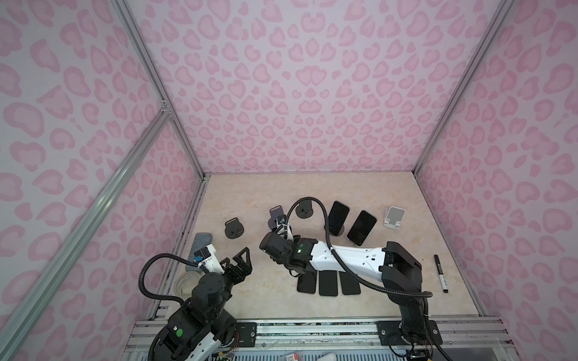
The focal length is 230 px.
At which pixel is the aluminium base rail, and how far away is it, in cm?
(290, 333), 76.1 cm
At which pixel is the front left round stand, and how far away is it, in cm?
(233, 229), 96.1 cm
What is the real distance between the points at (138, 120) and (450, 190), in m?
1.30
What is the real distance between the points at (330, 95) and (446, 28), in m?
0.44
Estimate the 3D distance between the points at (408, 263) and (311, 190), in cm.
70.5
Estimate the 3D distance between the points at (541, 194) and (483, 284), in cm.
40.2
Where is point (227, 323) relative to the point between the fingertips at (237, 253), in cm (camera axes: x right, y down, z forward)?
-0.8, 17.8, -8.3
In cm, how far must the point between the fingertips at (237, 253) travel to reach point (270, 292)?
22.5
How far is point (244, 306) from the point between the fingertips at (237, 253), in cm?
22.5
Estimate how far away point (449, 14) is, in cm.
74.2
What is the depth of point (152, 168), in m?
0.87
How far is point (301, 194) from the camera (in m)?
1.15
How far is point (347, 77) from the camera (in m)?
0.89
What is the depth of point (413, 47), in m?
0.81
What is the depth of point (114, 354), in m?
0.69
